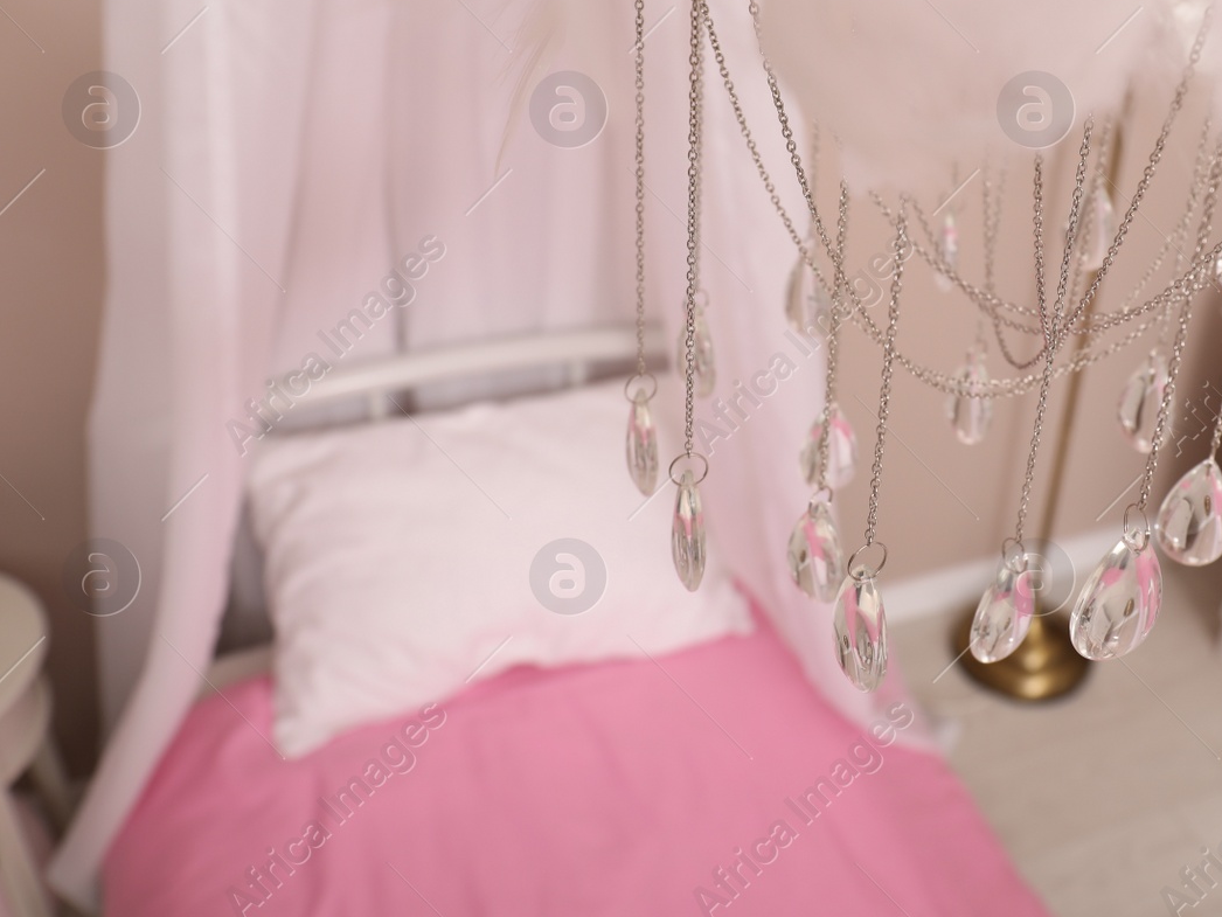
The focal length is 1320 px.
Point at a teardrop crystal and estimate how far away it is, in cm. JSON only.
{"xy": [1117, 602], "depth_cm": 39.0}
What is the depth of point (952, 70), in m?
0.30
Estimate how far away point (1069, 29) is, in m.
0.29
